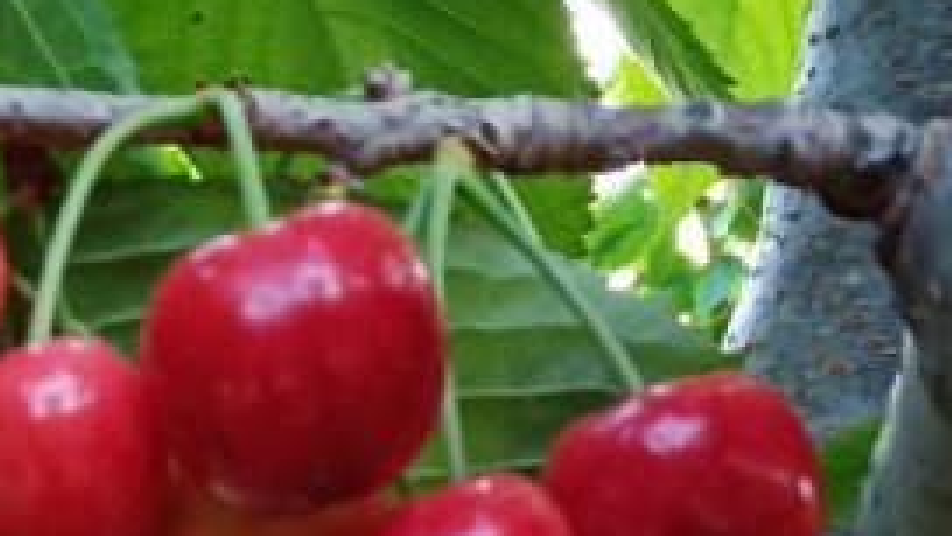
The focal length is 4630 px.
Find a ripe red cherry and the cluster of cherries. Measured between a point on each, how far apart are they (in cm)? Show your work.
Ripe red cherry: pixel (295, 359), depth ~ 33.7 cm
Cluster of cherries: pixel (197, 446), depth ~ 34.4 cm
Difference across the image ~ 0.9 cm
Depth difference = 34.4 - 33.7 = 0.7 cm
Total distance = sqrt(difference across the image**2 + depth difference**2) = sqrt(0.9**2 + 0.7**2) = 1.1 cm
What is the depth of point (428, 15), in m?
0.471
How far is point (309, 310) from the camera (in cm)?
33.7
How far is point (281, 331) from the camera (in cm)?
33.7
